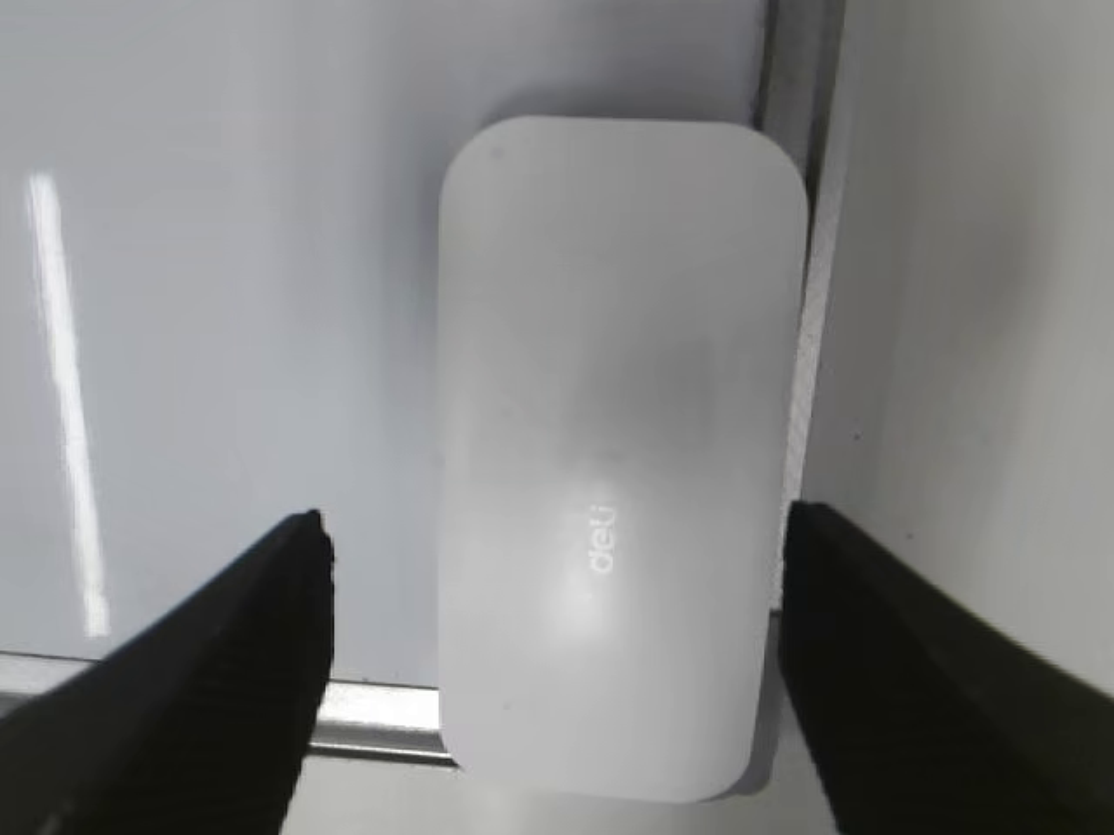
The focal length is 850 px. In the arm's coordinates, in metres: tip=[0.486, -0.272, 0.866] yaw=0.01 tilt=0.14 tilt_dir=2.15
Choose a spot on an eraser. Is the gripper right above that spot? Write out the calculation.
Eraser: at (608, 435)
Where the gripper would land: (562, 474)
Error right in the picture: about 0.008 m
Error up in the picture: about 0.007 m
Picture right, in the arm's axes = (cos(yaw), sin(yaw)) = (cos(0.01), sin(0.01)) = (1.000, 0.010)
Picture up, in the arm's axes = (-sin(yaw), cos(yaw)) = (-0.010, 1.000)
Move = error right * picture right + error up * picture up = 0.008 * (1.000, 0.010) + 0.007 * (-0.010, 1.000) = (0.008, 0.007) m
New position = tip + move = (0.486, -0.272) + (0.008, 0.007) = (0.494, -0.265) m
Distance to move = sqrt(0.008^2 + 0.007^2) = 0.011 m
Lined up (within 0.02 m)? 0.011 < 0.02, so yes
